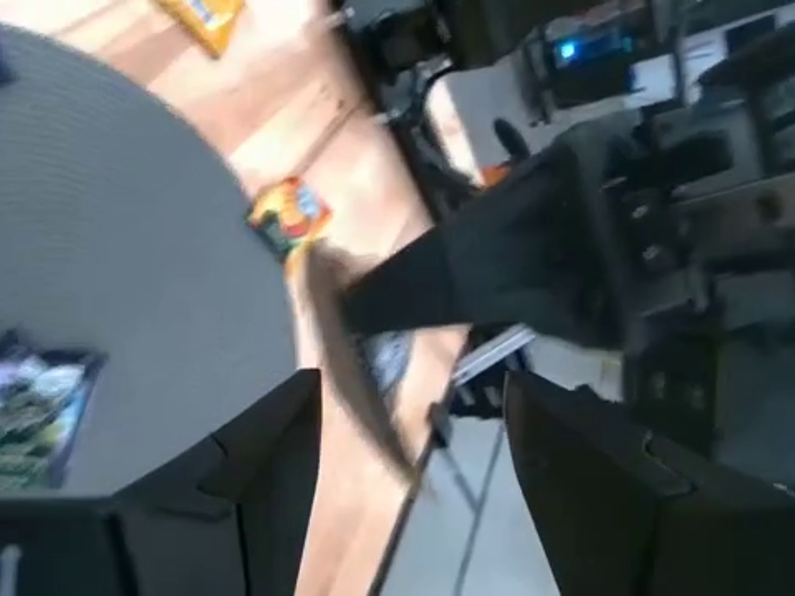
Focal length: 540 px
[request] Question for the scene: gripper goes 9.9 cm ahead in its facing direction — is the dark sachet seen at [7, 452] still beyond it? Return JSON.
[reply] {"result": true}
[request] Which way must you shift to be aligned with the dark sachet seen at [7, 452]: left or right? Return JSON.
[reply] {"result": "left"}
